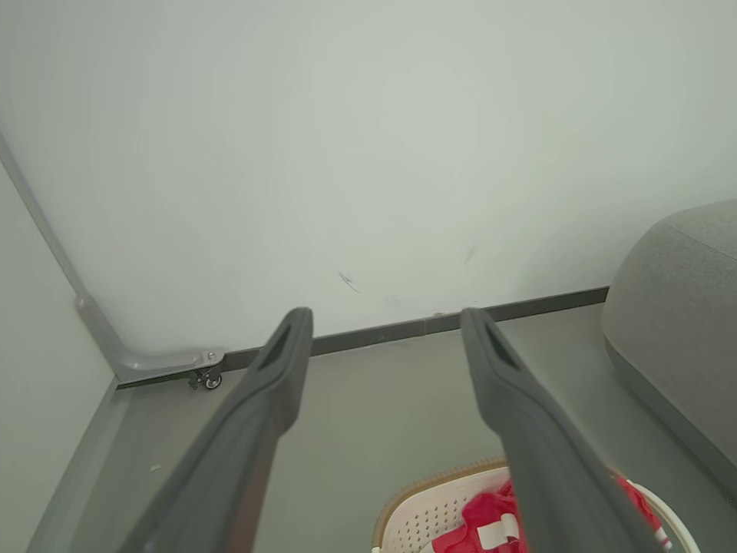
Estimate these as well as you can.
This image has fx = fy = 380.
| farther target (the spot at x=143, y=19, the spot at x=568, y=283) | spot at x=568, y=283 |
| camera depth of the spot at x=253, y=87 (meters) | 0.604 |
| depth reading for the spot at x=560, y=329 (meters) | 0.841 |
